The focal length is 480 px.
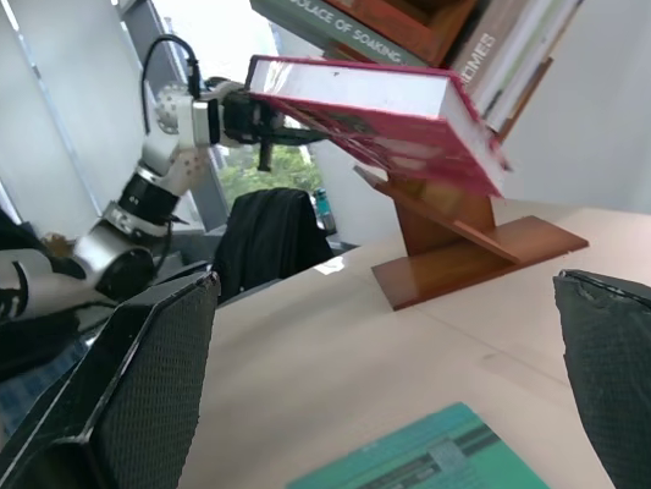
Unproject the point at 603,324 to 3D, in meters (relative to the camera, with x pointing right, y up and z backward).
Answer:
(0.048, -0.014, -0.081)

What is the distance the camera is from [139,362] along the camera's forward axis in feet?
0.22

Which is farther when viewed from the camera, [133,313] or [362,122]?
[362,122]

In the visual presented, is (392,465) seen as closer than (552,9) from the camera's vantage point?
Yes

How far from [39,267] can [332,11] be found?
15.97 inches

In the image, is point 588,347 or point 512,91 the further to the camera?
point 512,91

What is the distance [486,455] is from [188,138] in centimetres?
41.9

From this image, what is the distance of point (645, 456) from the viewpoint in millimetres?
69

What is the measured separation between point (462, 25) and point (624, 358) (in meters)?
0.54

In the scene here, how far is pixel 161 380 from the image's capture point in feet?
0.24

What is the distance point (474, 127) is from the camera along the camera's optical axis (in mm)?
396

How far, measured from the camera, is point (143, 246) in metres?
0.57

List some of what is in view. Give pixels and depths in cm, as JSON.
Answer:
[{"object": "magenta-pink book", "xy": [373, 115], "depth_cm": 38.3}]

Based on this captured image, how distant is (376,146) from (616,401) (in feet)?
1.42

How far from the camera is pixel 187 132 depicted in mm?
524

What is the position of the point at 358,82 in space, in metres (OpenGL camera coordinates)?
(0.026, 0.128, -0.377)

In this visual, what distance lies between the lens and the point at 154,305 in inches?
3.02

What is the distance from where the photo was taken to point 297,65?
0.43 m
